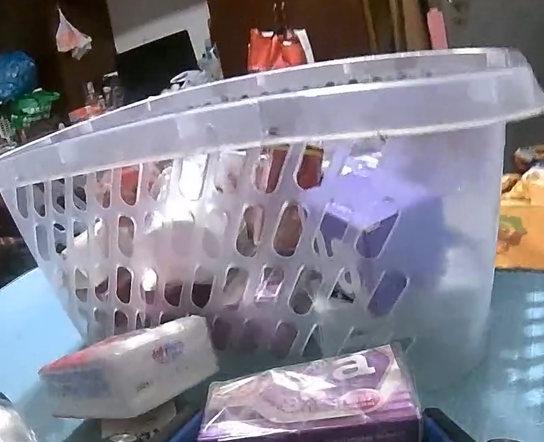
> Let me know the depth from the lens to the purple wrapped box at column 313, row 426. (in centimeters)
10.8
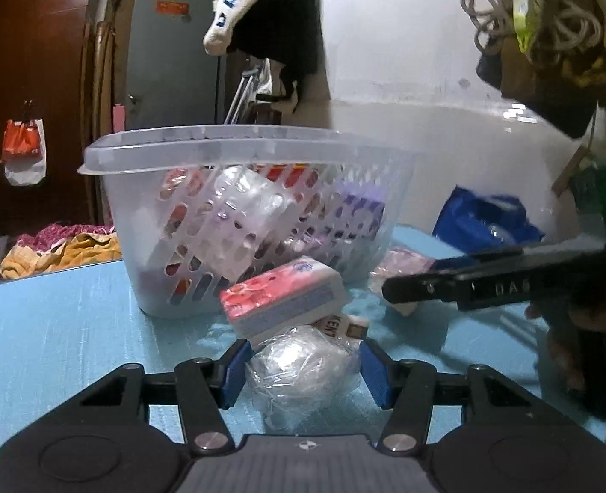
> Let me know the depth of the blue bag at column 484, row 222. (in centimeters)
69.0
